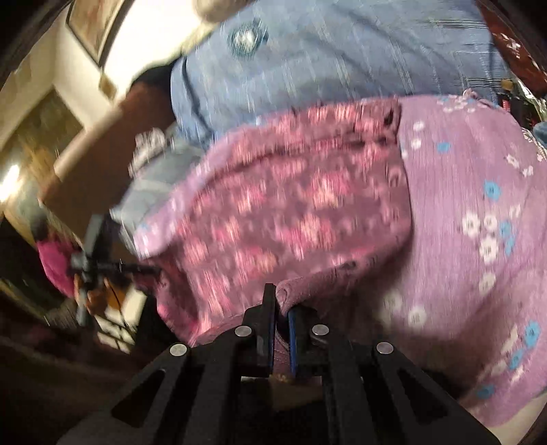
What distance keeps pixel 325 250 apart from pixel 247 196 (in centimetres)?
19.2

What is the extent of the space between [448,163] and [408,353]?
0.25 metres

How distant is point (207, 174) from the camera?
1.760ft

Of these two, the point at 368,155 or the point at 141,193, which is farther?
the point at 141,193

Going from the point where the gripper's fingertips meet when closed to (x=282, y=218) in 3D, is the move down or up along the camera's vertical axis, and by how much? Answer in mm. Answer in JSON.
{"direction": "up", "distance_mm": 56}

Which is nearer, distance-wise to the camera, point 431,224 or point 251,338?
point 251,338

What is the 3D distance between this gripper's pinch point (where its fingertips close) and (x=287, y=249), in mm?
134

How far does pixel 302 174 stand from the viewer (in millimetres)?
328

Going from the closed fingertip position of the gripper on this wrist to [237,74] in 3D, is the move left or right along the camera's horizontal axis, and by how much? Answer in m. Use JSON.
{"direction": "left", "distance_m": 0.125}

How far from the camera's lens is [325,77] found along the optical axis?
431mm

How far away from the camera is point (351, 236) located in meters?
0.23

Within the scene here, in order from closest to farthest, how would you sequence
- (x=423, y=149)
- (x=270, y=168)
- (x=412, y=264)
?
(x=412, y=264) → (x=423, y=149) → (x=270, y=168)

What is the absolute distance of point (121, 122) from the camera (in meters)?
0.77

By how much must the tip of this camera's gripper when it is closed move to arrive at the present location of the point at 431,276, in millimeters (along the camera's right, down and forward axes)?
(149, 6, 33)

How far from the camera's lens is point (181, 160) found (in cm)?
74.3

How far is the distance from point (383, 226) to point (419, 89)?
1.342 feet

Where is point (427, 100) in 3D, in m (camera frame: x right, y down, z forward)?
(0.334, -0.293, 0.310)

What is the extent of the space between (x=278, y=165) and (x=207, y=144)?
21.08 inches

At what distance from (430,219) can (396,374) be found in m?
0.21

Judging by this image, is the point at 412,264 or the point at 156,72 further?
the point at 156,72

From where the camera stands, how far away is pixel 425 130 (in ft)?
0.88

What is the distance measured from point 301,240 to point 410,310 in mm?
148

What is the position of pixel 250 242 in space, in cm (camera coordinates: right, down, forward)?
(-3.5, 1.3, 29.7)

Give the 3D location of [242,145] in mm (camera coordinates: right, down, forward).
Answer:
(-93, -245, 558)

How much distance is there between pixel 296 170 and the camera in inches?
13.56

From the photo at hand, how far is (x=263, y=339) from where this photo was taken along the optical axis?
7.8cm

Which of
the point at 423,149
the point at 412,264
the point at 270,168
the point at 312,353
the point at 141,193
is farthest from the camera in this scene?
the point at 141,193
